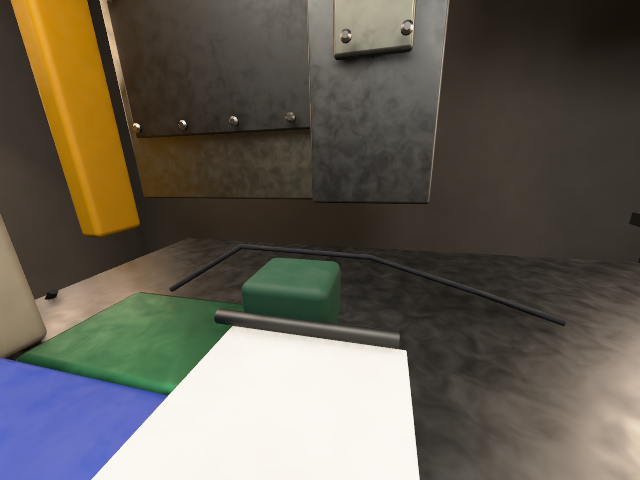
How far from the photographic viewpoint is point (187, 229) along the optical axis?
2543 mm

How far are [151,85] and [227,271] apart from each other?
1.165 meters

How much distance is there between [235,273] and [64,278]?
209.6 centimetres

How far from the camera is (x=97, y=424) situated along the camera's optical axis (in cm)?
26.0

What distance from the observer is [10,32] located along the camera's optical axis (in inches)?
67.45

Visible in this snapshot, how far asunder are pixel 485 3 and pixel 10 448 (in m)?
2.420

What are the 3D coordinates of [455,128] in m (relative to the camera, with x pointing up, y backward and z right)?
(0.757, -1.762, 0.920)

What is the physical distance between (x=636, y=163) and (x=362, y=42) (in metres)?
1.890

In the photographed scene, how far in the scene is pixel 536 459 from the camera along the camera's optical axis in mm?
336

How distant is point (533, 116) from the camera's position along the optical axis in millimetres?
1643

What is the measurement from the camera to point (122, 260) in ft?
8.288

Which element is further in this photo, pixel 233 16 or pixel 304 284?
pixel 233 16

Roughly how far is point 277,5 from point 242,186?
0.832m

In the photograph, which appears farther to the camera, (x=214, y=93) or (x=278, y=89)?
(x=214, y=93)

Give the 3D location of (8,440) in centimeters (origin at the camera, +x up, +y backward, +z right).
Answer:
(-19.1, -24.7, -29.6)

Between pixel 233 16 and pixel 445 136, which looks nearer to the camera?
pixel 233 16

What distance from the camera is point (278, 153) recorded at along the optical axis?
1364 millimetres

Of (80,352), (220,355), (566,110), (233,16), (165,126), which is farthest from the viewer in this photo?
(566,110)

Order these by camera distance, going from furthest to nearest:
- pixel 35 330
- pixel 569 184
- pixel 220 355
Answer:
pixel 569 184
pixel 35 330
pixel 220 355

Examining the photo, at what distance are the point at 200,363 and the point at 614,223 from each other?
2.515m

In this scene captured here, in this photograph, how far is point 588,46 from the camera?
4.888 ft

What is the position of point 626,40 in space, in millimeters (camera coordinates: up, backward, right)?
(1112, -1446, 1709)

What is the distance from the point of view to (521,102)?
1.637 metres
